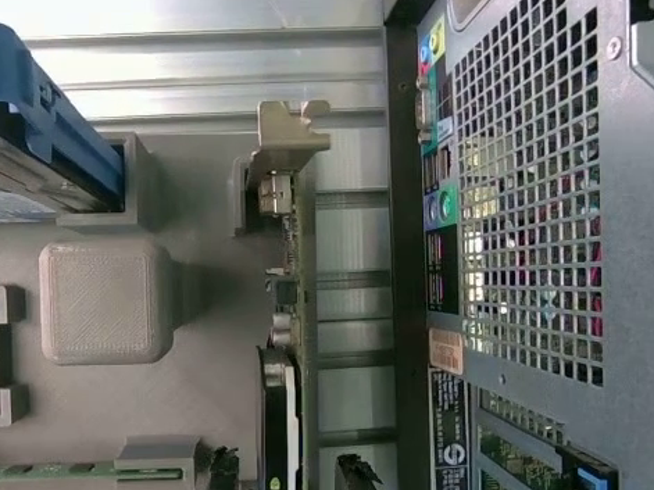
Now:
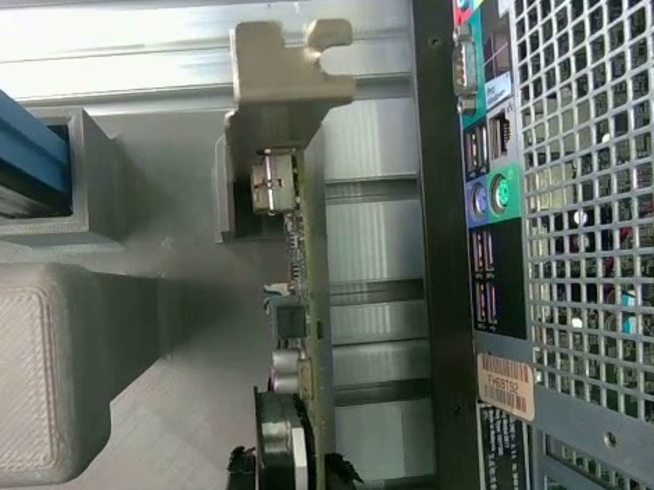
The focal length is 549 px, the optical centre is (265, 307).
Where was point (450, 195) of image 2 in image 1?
[411, 205]
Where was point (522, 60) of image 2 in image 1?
[460, 108]
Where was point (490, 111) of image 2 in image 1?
[440, 143]
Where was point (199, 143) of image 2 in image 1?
[217, 159]
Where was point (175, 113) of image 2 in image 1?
[200, 134]
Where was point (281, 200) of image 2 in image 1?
[281, 207]
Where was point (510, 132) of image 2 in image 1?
[451, 160]
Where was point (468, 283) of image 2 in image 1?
[424, 274]
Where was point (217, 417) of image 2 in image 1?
[225, 373]
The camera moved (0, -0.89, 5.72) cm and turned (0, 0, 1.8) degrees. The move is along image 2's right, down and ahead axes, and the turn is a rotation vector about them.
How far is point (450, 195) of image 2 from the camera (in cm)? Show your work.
Same point in image 1: (411, 205)
Lens distortion: small
Corrected for the turn = (411, 205) rotated by (0, 0, -1.8) degrees = (408, 200)
Parallax in x = 408 - 450 = -42 px
Pixels from centre = 408 - 265 = 143 px
Depth = (focal length * move right - pixels from centre * move ahead) / parallax = (549 * 0 - 143 * 5.72) / (-42) = (0 - 817.96) / (-42) = -817.96 / (-42) = 19.5 cm
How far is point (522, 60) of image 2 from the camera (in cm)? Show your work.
Same point in image 1: (460, 108)
Lens distortion: small
Corrected for the turn = (460, 108) rotated by (0, 0, -1.8) degrees = (454, 102)
Parallax in x = 454 - 522 = -68 px
Pixels from centre = 454 - 265 = 189 px
Depth = (focal length * move right - pixels from centre * move ahead) / parallax = (549 * 0 - 189 * 5.72) / (-68) = (0 - 1081.08) / (-68) = -1081.08 / (-68) = 15.9 cm
